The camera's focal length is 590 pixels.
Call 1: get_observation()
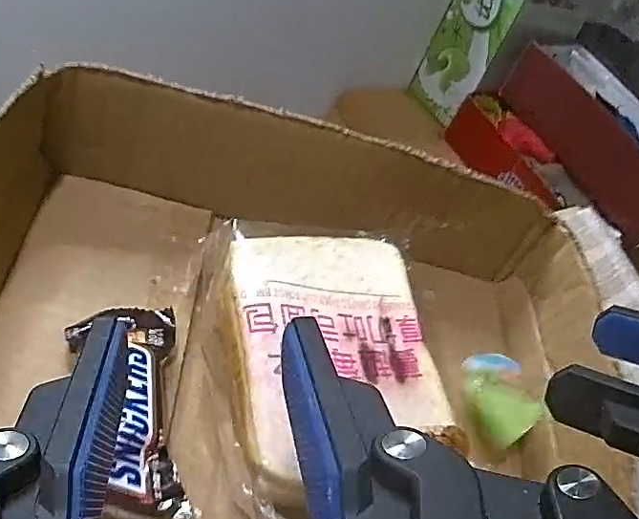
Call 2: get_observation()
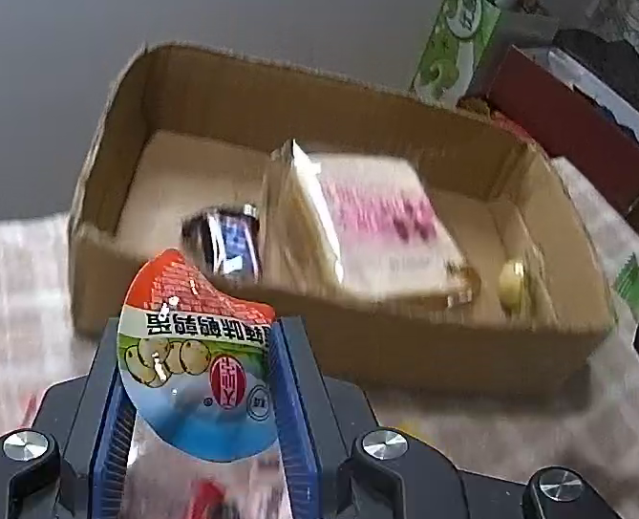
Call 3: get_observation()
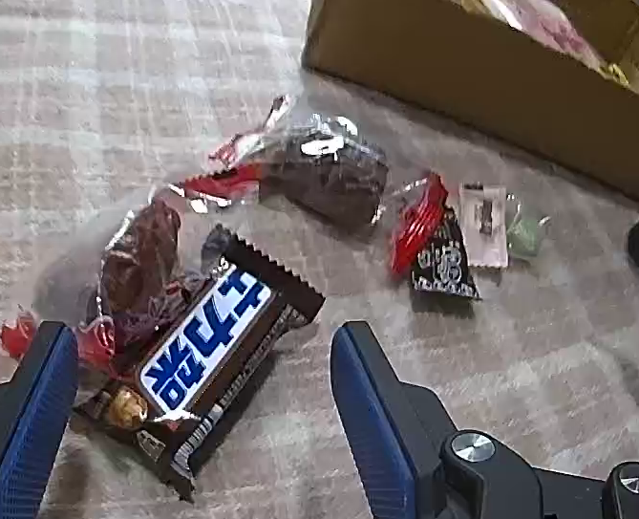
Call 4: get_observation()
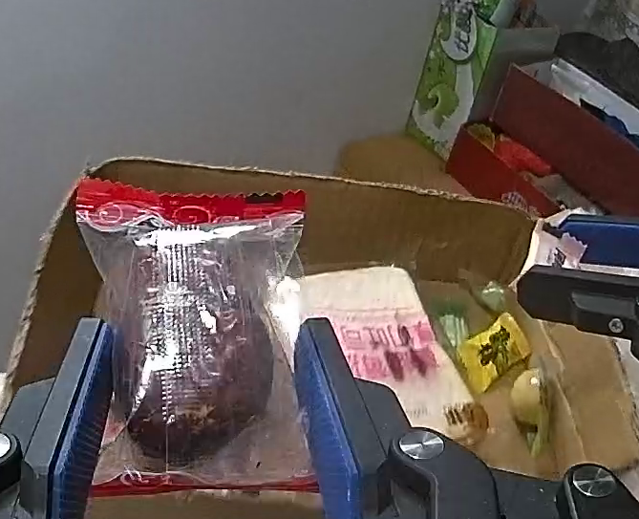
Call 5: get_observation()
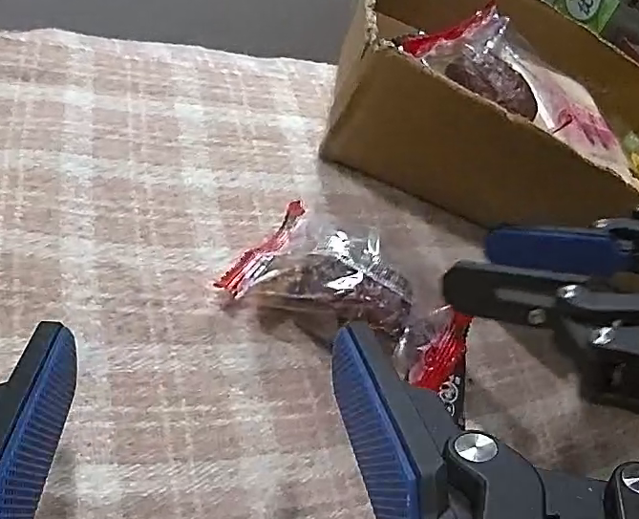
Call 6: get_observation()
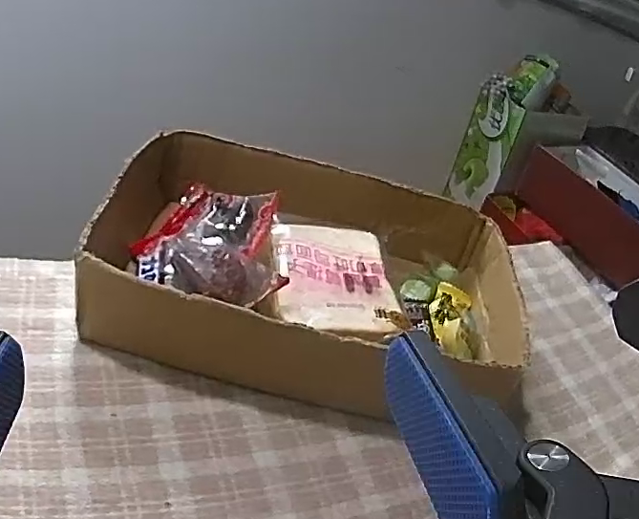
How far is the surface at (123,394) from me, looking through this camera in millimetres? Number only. 298
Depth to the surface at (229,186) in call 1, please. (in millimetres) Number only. 265
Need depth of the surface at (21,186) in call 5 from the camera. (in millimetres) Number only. 184
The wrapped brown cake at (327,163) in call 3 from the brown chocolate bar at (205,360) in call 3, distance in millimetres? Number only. 87
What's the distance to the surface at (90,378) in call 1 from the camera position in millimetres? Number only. 95
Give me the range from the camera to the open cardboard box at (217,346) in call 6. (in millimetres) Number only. 303
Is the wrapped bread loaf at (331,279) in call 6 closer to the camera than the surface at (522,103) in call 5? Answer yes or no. no
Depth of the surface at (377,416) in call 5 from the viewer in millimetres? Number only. 99
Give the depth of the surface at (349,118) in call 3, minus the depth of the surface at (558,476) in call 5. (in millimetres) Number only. 176
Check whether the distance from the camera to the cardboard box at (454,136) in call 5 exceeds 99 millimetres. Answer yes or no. yes
